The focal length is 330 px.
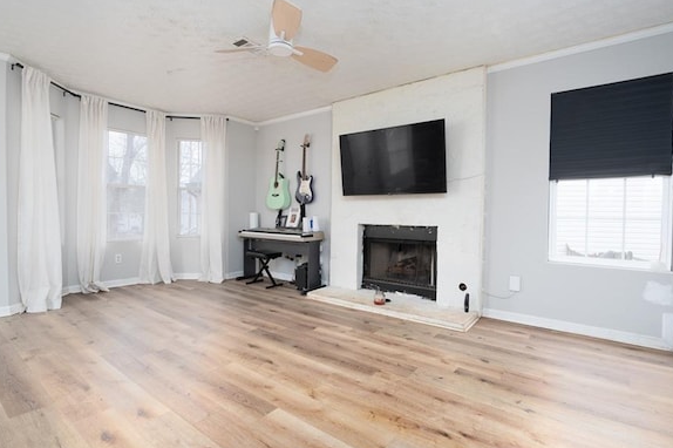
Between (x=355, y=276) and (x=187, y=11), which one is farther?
(x=355, y=276)

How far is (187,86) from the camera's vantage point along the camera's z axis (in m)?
3.97

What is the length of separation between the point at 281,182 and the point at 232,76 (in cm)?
183

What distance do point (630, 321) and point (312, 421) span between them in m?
2.83

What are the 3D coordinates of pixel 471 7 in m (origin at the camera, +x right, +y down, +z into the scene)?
(0.99, -1.59, 2.45)

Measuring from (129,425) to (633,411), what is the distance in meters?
2.69

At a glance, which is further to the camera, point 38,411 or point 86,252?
point 86,252

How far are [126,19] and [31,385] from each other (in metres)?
2.66

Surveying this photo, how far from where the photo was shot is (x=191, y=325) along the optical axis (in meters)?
3.14

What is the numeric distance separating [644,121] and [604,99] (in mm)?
351

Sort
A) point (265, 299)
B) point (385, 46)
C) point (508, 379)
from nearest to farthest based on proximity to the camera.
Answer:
point (508, 379), point (385, 46), point (265, 299)

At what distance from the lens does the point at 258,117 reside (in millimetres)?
5374

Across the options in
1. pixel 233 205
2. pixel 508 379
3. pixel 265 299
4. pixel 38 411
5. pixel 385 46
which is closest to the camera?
pixel 38 411

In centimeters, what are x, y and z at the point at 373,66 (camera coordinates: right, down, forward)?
(38, -163, 343)

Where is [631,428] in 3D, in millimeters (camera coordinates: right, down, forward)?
(1495, 1038, 1730)

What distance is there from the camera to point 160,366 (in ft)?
7.59

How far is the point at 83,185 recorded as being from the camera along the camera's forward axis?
4225 millimetres

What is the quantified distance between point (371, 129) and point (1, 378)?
397 cm

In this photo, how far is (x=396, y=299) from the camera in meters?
4.01

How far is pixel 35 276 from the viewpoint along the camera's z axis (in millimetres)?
3537

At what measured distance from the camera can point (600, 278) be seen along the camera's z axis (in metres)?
2.97

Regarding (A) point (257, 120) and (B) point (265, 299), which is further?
(A) point (257, 120)

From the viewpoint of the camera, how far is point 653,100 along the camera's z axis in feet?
9.02
